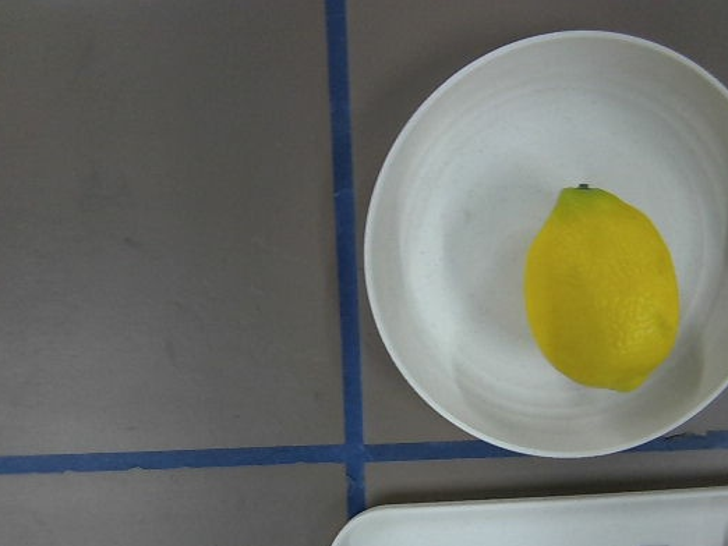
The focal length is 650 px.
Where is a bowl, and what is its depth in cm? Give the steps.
Location: (605, 110)
Edges: (575, 31), (575, 456)
Apparent size = 456 - 31 = 425 px
True size ≈ 20.0 cm
Distance from the camera = focal length · true size / apparent size = 650 · 20.0 / 425 = 30.6 cm
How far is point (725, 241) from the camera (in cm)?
32.0
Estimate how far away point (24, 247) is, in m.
0.328
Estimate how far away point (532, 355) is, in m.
0.333
